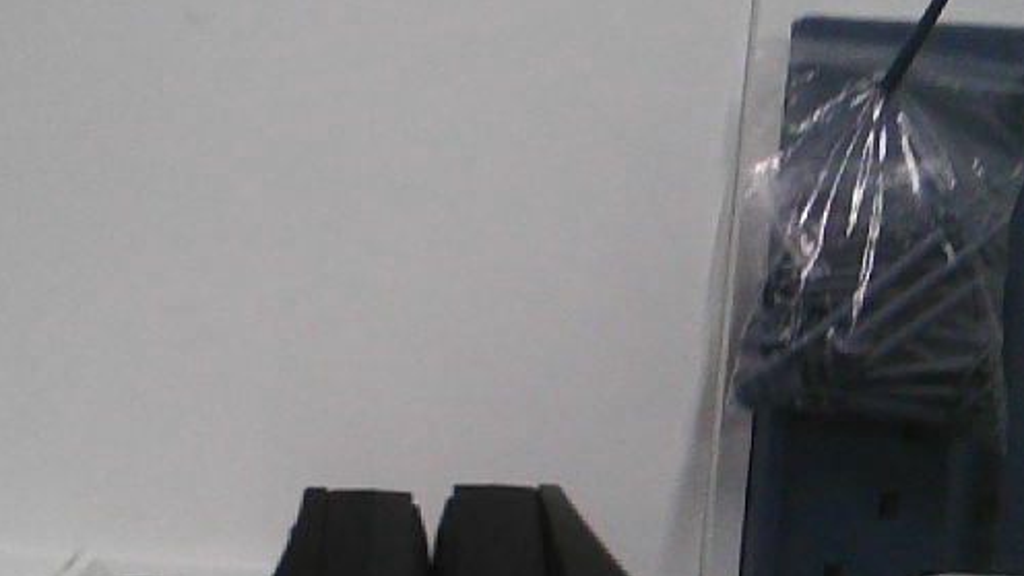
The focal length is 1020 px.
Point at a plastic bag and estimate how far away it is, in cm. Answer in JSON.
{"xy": [888, 193], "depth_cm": 67.4}
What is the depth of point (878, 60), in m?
0.691
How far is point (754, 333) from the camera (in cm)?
67.2
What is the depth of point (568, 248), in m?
0.745
